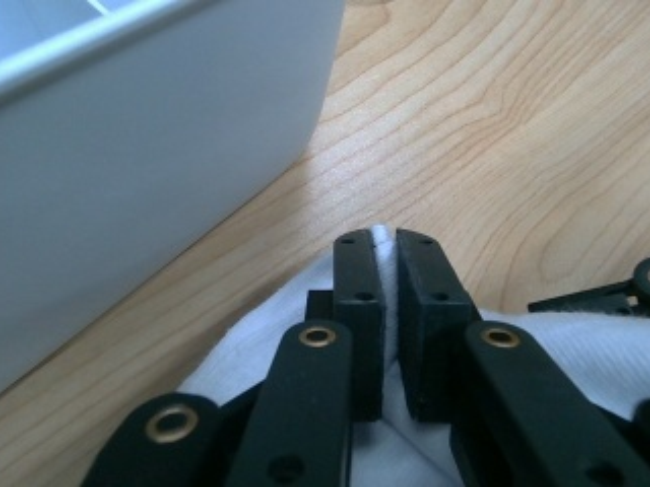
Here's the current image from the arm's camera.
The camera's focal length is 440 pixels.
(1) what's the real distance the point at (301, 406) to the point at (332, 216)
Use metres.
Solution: 0.148 m
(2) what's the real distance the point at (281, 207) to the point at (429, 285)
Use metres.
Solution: 0.121 m
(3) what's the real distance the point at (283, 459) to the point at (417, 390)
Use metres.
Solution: 0.040 m
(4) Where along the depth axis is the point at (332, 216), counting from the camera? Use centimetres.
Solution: 20.2 cm
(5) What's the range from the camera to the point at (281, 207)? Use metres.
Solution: 0.198 m
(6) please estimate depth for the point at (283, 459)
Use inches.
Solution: 2.0 in
